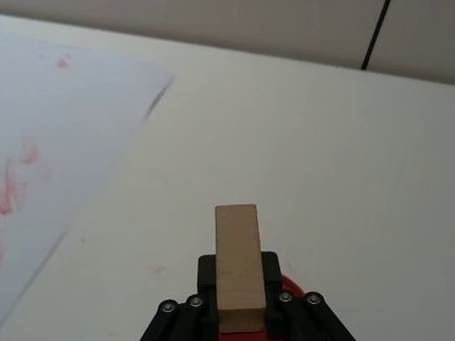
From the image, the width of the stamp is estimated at 19 millimetres.
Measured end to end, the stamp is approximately 52 millimetres.
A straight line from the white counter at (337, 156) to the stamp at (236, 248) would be 144 millimetres long.
